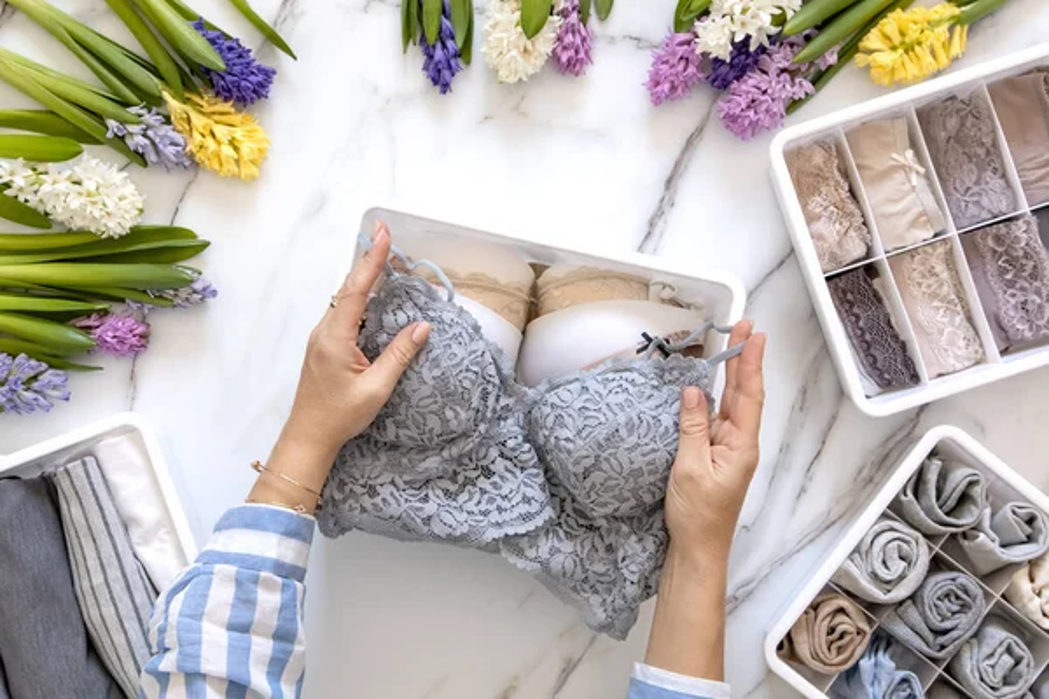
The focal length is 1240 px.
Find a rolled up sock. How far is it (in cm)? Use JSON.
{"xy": [937, 615], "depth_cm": 102.0}
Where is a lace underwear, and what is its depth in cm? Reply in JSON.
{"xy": [518, 455], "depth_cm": 97.9}
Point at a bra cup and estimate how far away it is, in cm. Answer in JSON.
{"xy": [614, 432], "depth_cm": 94.8}
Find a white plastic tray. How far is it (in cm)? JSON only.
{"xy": [646, 266], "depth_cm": 98.4}
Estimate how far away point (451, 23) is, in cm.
107.4
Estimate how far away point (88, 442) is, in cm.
102.6
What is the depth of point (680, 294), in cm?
102.5
